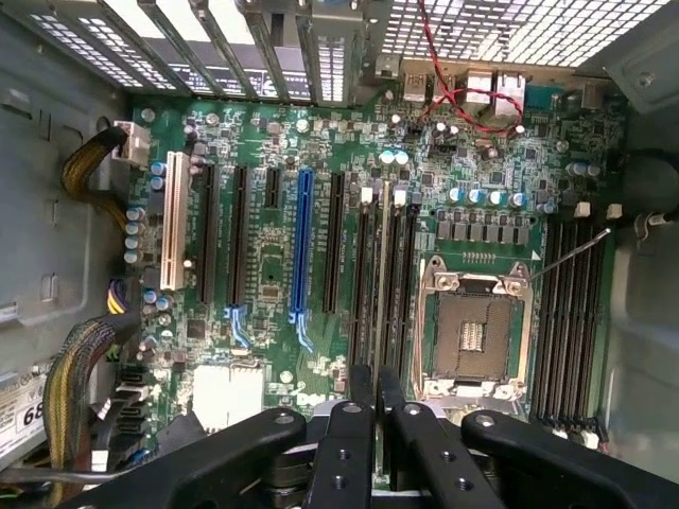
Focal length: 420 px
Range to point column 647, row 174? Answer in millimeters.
248 mm
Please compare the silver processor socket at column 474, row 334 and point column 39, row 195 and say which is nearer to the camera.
Point column 39, row 195
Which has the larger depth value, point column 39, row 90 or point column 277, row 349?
Point column 277, row 349
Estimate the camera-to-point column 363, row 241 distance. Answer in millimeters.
269 mm
